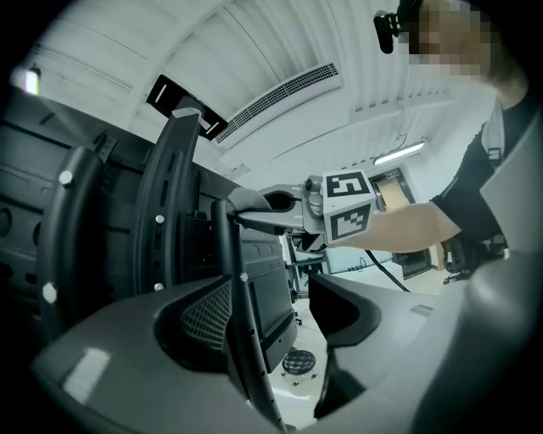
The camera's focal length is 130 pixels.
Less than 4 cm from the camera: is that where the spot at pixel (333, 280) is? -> No
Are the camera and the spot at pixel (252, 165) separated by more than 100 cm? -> Yes
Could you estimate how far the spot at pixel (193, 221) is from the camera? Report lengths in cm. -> The depth is 19 cm.
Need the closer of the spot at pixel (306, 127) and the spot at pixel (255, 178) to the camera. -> The spot at pixel (306, 127) is in front.
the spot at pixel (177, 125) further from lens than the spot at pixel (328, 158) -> No
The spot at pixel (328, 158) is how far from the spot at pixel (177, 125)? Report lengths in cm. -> Approximately 270 cm.
